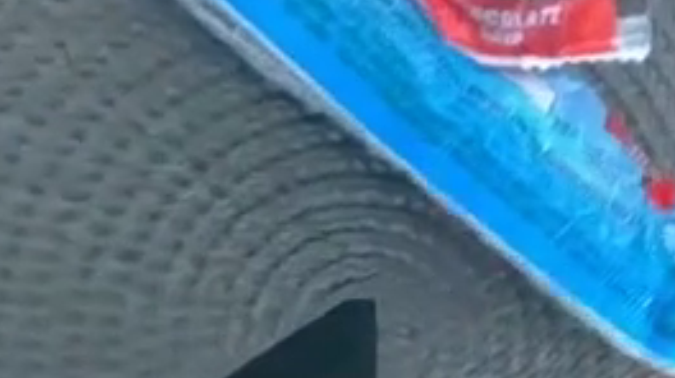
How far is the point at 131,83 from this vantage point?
0.456 ft

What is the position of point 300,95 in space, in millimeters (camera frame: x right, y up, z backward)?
(-5, 16, -144)

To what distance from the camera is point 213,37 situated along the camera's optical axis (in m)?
0.141

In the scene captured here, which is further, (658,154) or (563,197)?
(658,154)

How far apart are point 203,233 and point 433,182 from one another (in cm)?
4.0

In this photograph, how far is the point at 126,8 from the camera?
13.9 centimetres

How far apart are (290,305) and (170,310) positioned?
19 mm

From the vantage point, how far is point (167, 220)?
14.0 cm

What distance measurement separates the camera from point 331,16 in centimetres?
12.5

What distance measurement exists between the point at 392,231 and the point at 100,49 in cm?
5.5

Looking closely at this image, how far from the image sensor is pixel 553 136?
130 millimetres

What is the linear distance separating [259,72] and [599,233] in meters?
0.061

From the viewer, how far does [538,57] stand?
0.420 ft

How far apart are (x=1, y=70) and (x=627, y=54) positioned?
0.096 meters

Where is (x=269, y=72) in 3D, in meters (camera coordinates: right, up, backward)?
(-0.010, 0.018, -0.132)

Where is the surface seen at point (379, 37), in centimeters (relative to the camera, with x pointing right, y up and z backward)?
(0.7, 2.3, -12.5)

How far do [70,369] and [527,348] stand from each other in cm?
7.8

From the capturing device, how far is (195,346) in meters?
0.142

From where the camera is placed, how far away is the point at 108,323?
139 mm
